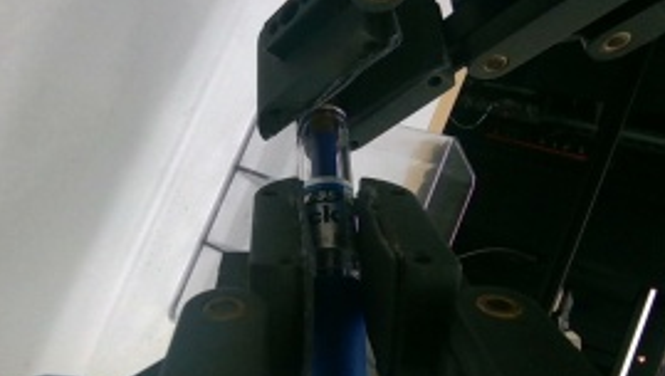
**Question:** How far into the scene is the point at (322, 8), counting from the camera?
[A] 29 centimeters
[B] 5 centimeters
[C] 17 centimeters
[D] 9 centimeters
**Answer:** D

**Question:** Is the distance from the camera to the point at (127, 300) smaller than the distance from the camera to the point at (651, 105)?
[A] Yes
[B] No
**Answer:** A

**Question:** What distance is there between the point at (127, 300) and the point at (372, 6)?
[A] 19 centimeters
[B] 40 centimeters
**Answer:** A

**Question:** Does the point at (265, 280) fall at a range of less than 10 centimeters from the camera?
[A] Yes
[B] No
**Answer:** A

